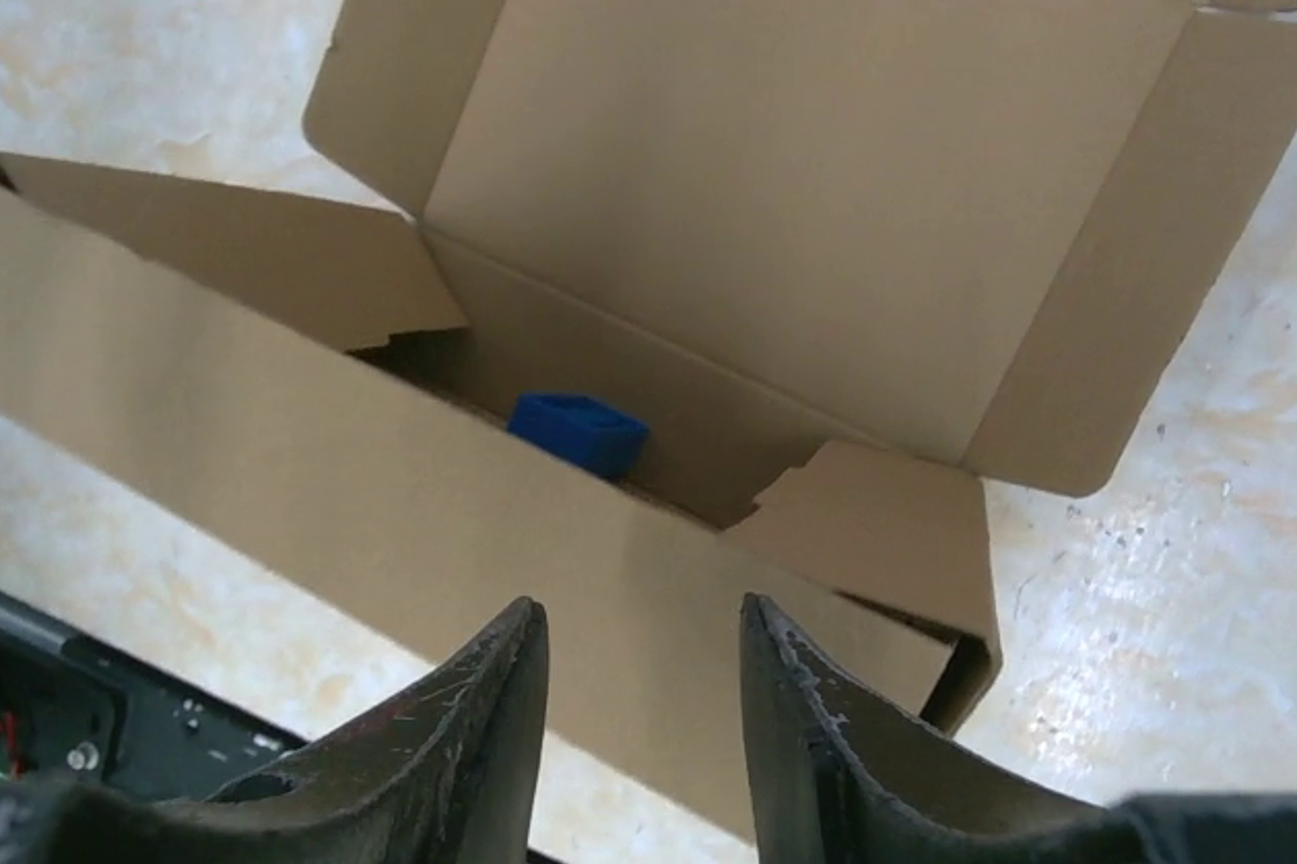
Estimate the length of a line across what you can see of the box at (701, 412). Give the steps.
Real size ≈ 34.4 cm
Edges: (1, 412), (1139, 412)
Size in the image = 1139 - 1 = 1138 px
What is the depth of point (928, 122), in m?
0.332
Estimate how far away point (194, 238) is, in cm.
27.2
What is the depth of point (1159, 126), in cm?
31.2
